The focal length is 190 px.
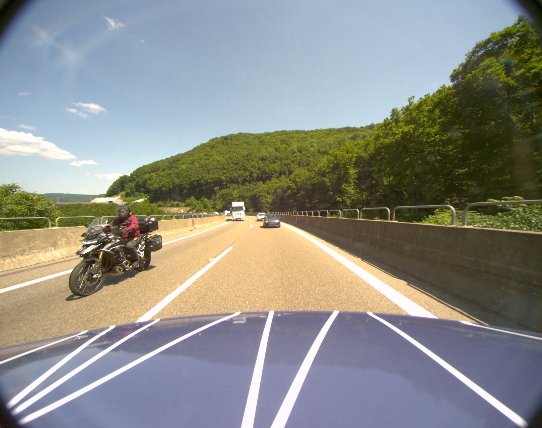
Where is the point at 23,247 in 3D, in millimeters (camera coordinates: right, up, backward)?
(-8053, -1009, -6161)

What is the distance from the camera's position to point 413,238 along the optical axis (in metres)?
4.34

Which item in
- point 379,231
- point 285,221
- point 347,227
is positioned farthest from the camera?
point 285,221

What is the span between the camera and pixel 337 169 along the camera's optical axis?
72973 mm

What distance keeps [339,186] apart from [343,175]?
5514mm

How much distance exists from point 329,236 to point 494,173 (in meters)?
28.6

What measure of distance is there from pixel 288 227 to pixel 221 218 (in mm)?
23233

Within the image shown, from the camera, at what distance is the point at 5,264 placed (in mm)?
5722

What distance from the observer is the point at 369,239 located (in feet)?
20.1

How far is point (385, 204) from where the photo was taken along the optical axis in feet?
214

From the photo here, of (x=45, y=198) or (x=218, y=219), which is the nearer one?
(x=45, y=198)

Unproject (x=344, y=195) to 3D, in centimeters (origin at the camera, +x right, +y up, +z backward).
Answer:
(2742, 784, -7222)

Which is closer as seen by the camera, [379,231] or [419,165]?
[379,231]

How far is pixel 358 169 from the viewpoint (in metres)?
72.2

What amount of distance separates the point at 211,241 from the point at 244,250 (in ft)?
13.3

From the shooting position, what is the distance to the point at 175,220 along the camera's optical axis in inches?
652

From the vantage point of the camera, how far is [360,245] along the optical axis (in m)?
6.71

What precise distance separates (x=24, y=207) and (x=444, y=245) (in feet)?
62.5

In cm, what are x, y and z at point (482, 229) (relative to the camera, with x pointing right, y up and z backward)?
(1242, -76, -1123)

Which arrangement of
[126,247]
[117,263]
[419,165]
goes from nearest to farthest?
[117,263] < [126,247] < [419,165]

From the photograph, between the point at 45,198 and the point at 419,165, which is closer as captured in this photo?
the point at 45,198

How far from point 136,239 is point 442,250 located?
265 inches

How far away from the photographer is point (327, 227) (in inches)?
413
